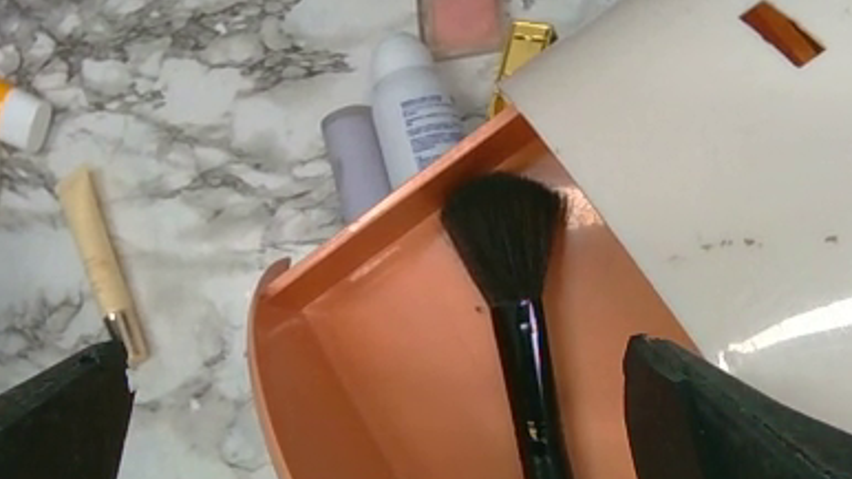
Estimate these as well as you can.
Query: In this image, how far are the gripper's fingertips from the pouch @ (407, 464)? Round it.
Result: Distance is 13 cm.
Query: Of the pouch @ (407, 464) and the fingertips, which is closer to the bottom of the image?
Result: The pouch @ (407, 464) is nearer the bottom of the image than the fingertips.
